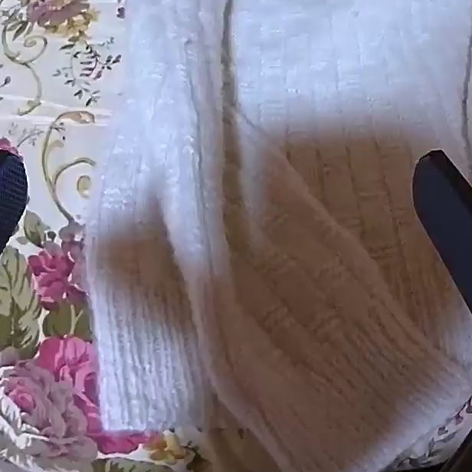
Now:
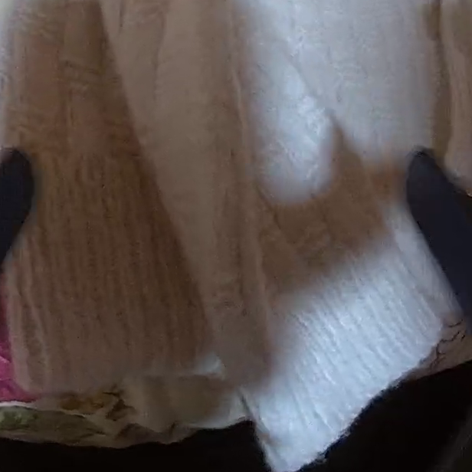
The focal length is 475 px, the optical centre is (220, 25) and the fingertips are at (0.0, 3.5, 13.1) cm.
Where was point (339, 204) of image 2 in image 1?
[346, 293]
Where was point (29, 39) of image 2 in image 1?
[111, 209]
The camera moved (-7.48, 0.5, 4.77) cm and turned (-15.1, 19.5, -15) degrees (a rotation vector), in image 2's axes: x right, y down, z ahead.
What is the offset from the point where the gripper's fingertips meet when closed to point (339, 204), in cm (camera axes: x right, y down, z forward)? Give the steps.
Match in image 1: (346, 293)
Lens distortion: noticeable, but triangulation still works here
Corrected for the turn = (346, 293) rotated by (15.1, -19.5, 15) degrees = (128, 146)
Parallax in x = 128 - 339 = -211 px
Pixels from centre = 128 - 220 = -92 px
Depth = (focal length * move right - pixels from centre * move ahead) / parallax = (475 * (-7.48) - (-92) * 4.77) / (-211) = (-3553 - (-438.84)) / (-211) = -3114.16 / (-211) = 14.8 cm
Right of the camera: about 3.9 cm
Down from the camera: about 6.0 cm
From the fingertips = (right, down, depth) - fingertips = (3.9, 6.0, 14.8) - (0.0, 3.5, 13.1) = (3.9, 2.5, 1.7) cm
Between the fingers? no
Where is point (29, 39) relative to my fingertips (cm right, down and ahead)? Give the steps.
Match in image 1: (111, 209)
Lens distortion: noticeable, but triangulation still works here
Corrected for the turn = (111, 209) rotated by (15.1, -19.5, 15) degrees = (-102, 34)
Parallax in x = -102 - 29 = -131 px
Pixels from centre = -102 - 220 = -322 px
Depth = (focal length * move right - pixels from centre * move ahead) / parallax = (475 * (-7.48) - (-322) * 4.77) / (-131) = (-3553 - (-1535.94)) / (-131) = -2017.06 / (-131) = 15.4 cm
Right of the camera: about -6.5 cm
Down from the camera: about 0.5 cm
From the fingertips = (right, down, depth) - fingertips = (-6.5, 0.5, 15.4) - (0.0, 3.5, 13.1) = (-6.5, -3.0, 2.3) cm
Between the fingers? no
